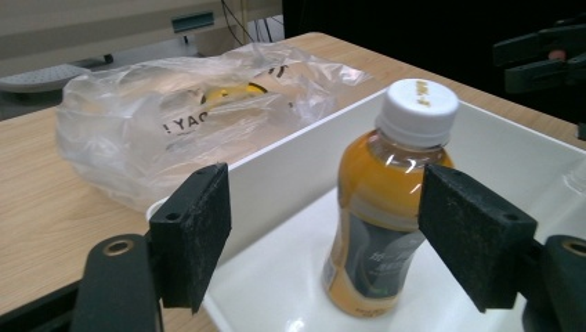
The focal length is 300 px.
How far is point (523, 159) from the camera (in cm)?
27.3
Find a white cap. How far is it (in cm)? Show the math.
Location: (416, 118)
Opposite edges: (383, 102), (452, 122)
Span in pixels = √((452 - 383)² + (122 - 102)²) = 72 px
Real span ≈ 3.1 cm
Distance from the camera = focal length × real span / span in pixels = 300 × 3.1 / 72 = 12.9 cm
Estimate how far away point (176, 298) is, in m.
0.072
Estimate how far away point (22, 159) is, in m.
0.339
